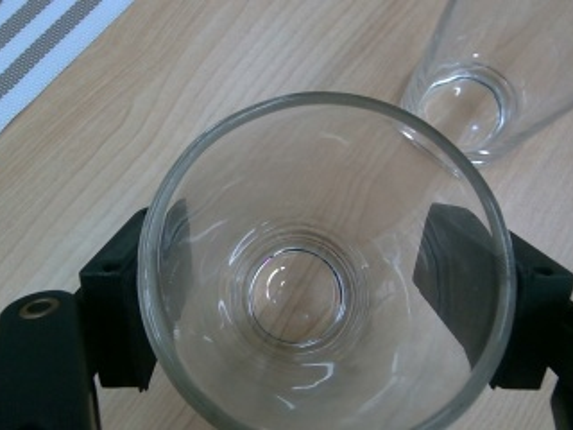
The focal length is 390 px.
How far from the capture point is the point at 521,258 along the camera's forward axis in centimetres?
7.7

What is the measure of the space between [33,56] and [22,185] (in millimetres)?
73

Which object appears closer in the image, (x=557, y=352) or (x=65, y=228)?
(x=557, y=352)

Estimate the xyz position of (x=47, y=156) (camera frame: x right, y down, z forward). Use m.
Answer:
(-0.119, -0.029, 0.187)

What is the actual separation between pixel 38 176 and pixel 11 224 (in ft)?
0.085

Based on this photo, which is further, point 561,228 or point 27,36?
point 27,36

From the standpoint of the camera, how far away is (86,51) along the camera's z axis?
20.2 centimetres

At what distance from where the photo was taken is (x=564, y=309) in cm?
7.3

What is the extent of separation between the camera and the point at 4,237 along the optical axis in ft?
0.578

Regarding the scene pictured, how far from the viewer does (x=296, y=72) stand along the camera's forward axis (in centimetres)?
20.0

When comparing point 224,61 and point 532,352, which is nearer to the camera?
point 532,352

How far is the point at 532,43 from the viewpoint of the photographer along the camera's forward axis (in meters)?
0.188

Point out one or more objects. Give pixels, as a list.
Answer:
- glass [326,269]

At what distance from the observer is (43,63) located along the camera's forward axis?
19.9 centimetres

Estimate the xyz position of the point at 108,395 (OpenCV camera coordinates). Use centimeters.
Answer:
(-7.6, 7.6, 16.1)

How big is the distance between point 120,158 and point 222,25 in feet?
0.295

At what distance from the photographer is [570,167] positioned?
19.0cm
